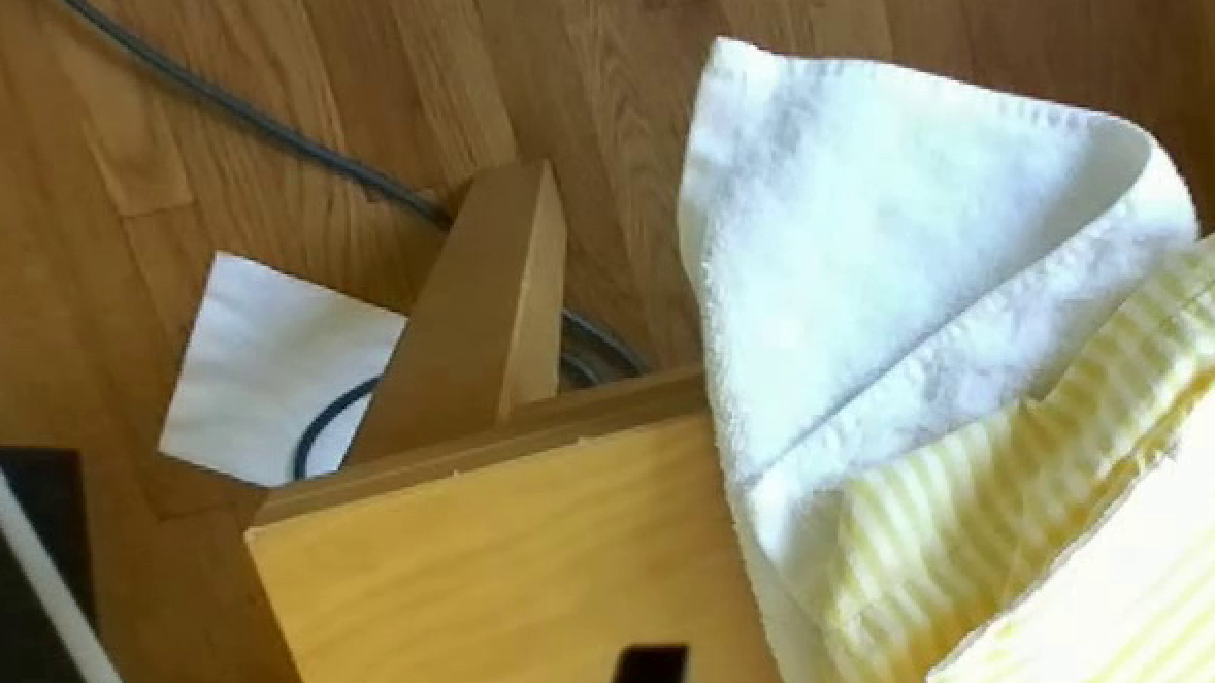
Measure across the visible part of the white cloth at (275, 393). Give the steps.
Physical size ≈ 16.0 cm
Opposite edges: (247, 479), (312, 284)
Size in pixels = √((312 − 247)² + (479 − 284)²) = 206 px
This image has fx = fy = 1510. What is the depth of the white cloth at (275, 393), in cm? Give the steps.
Depth = focal length × physical size / size in pixels = 1510 × 16.0 / 206 = 117.3 cm
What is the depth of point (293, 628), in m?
0.418
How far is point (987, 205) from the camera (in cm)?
41.8
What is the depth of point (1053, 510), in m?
0.387
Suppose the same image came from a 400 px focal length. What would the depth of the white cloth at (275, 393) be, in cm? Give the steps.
Depth = focal length × physical size / size in pixels = 400 × 16.0 / 206 = 31.1 cm
